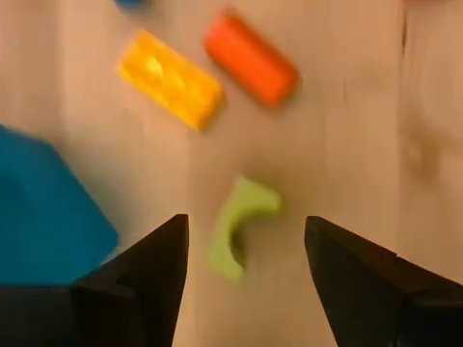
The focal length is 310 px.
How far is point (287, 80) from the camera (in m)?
0.186
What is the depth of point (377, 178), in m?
0.210
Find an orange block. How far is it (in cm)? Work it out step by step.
Location: (251, 58)
Endpoints: (211, 25), (289, 95)
Size in pixels = √((289 − 211)² + (95 − 25)²) = 105 px
True size ≈ 6.4 cm
Depth = focal length × true size / size in pixels = 310 × 6.4 / 105 = 18.9 cm
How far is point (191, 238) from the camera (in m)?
0.226
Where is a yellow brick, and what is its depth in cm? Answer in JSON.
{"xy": [170, 79], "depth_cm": 19.9}
